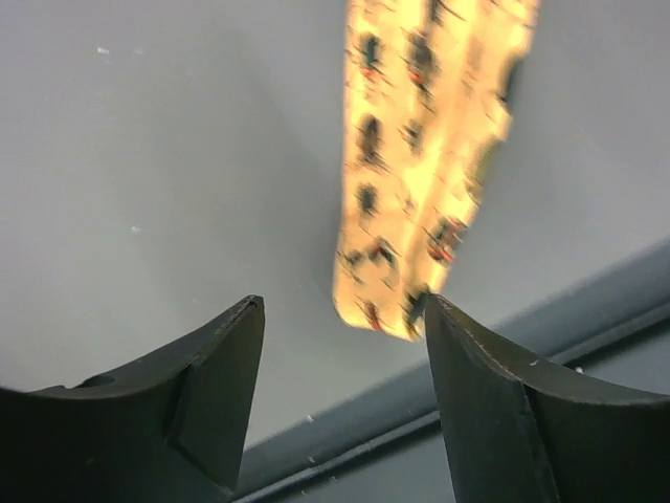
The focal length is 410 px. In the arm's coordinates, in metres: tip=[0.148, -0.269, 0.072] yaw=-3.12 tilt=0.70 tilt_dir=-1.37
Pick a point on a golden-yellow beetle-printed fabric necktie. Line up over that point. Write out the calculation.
Golden-yellow beetle-printed fabric necktie: pixel (431, 63)
Going straight down, the gripper lands at: (357, 277)
Offset right in the picture ≈ 0.032 m
Offset up in the picture ≈ 0.094 m
Picture right, in the arm's axes = (cos(yaw), sin(yaw)) = (cos(-3.12), sin(-3.12)) = (-1.000, -0.022)
Picture up, in the arm's axes = (-sin(yaw), cos(yaw)) = (0.022, -1.000)
Move = offset right × picture right + offset up × picture up = 0.032 × (-1.000, -0.022) + 0.094 × (0.022, -1.000) = (-0.030, -0.095) m
Goal = tip + move = (0.148, -0.269) + (-0.030, -0.095) = (0.118, -0.364) m
Length of the move = √((-0.030)² + (-0.095)²) = 0.100 m
Lined up to begin with (within 0.02 m)? 0.100 ≥ 0.02, so no
